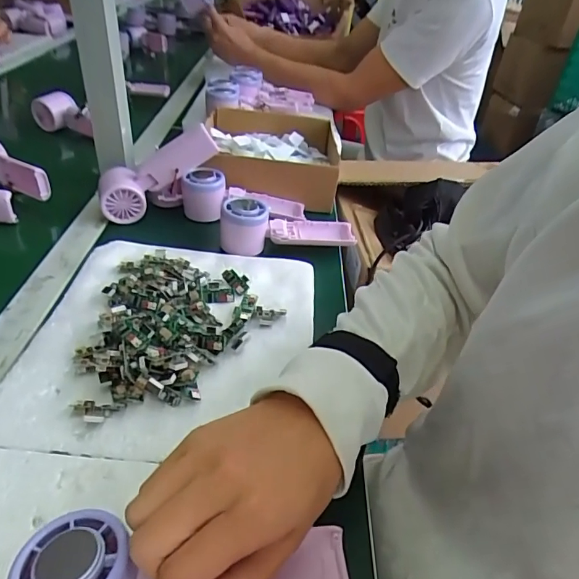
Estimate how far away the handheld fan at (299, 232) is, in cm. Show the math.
Edges: (220, 226), (350, 226)
Physical size ≈ 16.1 cm
Size in the image = 350 - 220 = 130 px
Focal length ≈ 460 px
Depth = focal length · physical size / size in the image = 460 · 16.1 / 130 = 57.0 cm
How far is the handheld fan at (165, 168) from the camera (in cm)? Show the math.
Edges: (100, 207), (217, 147)
Physical size ≈ 16.8 cm
Size in the image = √((217 - 100)² + (207 - 147)²) = 131 px
Depth = focal length · physical size / size in the image = 460 · 16.8 / 131 = 59.0 cm
